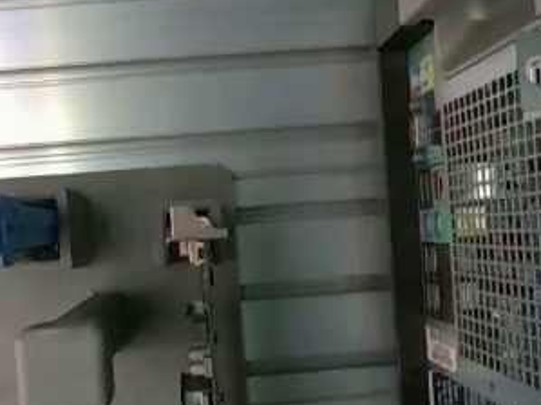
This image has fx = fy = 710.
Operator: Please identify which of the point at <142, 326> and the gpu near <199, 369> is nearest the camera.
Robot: The gpu near <199, 369> is in front.
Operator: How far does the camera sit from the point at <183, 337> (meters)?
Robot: Its depth is about 0.357 m.
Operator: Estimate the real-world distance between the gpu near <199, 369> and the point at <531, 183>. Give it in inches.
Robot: approx 5.7 in
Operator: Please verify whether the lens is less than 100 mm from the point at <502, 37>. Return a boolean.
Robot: false
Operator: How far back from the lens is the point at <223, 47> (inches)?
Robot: 14.5 in or so.
